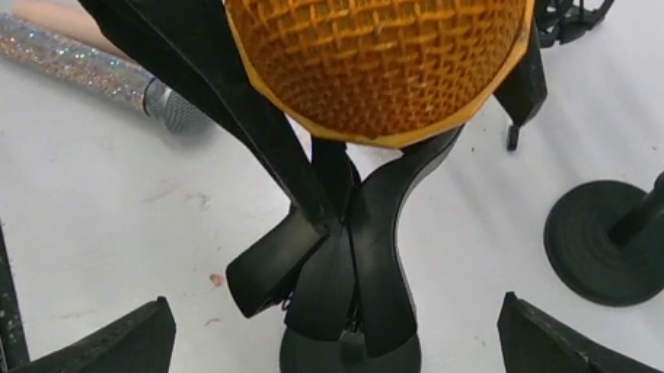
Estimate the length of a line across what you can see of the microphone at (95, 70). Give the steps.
Actual size ~ 3.5 cm
Opposite edges: (87, 89), (104, 53)
Size in the image = sqrt((104 - 87)**2 + (89 - 53)**2) = 40 px
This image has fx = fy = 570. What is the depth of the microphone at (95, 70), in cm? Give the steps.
Distance = focal length * actual size / size in the image = 570 * 3.5 / 40 = 49.9 cm
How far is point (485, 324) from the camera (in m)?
0.462
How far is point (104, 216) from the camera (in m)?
0.494
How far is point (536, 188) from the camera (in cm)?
50.3
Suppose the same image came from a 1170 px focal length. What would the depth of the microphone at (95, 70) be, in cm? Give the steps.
Distance = focal length * actual size / size in the image = 1170 * 3.5 / 40 = 102.4 cm
